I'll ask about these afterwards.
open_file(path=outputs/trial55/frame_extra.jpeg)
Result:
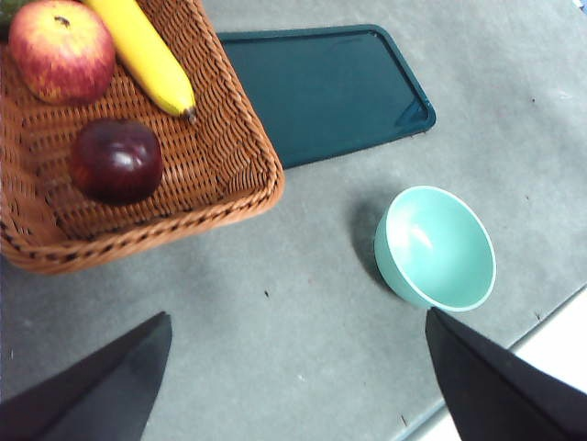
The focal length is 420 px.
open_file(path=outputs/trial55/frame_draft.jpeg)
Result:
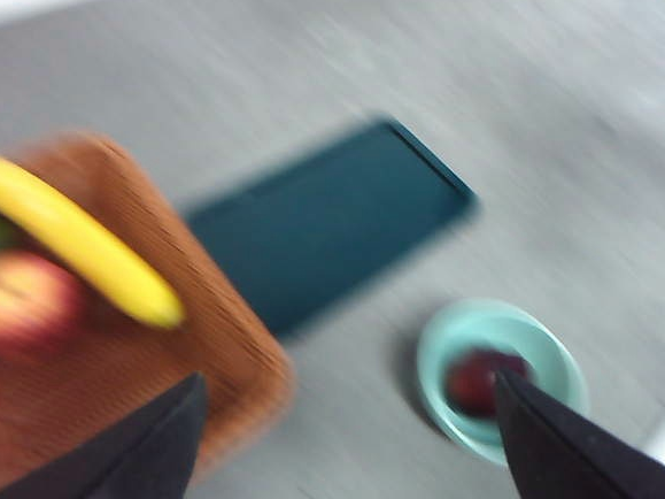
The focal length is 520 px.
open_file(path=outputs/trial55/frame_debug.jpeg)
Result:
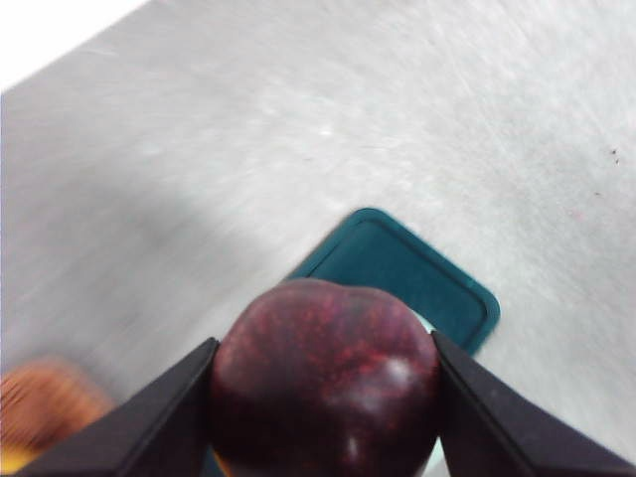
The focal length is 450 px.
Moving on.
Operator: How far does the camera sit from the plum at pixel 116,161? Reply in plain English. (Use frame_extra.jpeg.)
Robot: Around 28cm.
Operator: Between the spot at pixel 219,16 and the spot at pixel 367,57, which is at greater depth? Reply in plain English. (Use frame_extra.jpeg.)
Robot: I think the spot at pixel 367,57.
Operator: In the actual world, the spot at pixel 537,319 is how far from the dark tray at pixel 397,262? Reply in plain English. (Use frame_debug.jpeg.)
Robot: About 13cm, straight-line.
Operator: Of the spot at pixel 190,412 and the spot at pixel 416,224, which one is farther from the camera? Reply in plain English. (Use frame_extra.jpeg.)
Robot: The spot at pixel 416,224 is further away.
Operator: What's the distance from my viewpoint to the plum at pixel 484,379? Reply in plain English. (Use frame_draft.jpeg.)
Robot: I'd estimate 38cm.
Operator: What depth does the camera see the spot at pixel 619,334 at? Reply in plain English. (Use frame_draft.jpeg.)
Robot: It's roughly 48cm from the lens.
